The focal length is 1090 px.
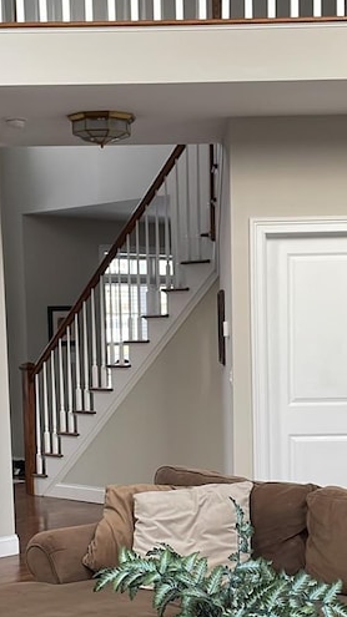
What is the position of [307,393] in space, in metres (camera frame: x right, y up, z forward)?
(0.79, -0.50, 6.39)

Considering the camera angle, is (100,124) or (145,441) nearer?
(100,124)

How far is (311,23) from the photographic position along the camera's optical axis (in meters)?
5.54

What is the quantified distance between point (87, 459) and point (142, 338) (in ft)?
3.97

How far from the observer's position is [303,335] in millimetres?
6396

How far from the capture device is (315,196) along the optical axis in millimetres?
6396

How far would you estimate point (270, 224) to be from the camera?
6.37 metres

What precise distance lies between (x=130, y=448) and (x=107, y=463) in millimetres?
298

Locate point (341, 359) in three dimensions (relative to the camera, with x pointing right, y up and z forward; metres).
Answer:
(0.98, -0.30, 6.41)

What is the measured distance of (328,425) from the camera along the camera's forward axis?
639cm

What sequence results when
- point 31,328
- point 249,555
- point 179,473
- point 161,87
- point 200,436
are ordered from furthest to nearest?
point 31,328 → point 200,436 → point 161,87 → point 179,473 → point 249,555

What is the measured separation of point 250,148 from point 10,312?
18.5ft

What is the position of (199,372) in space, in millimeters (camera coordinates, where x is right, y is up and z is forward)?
(196, -490, 8399)

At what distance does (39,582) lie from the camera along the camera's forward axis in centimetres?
412

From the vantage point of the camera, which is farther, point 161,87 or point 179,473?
point 161,87

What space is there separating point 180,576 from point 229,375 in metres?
4.09

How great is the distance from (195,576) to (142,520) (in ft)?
5.20

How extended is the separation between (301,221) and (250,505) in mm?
2579

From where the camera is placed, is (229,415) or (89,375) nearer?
(229,415)

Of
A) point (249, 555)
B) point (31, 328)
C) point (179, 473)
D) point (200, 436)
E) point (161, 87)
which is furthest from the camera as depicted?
point (31, 328)

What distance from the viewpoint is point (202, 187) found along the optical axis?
329 inches

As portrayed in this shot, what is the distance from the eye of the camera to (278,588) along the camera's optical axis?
7.99 ft

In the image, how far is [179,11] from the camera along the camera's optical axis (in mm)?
5623
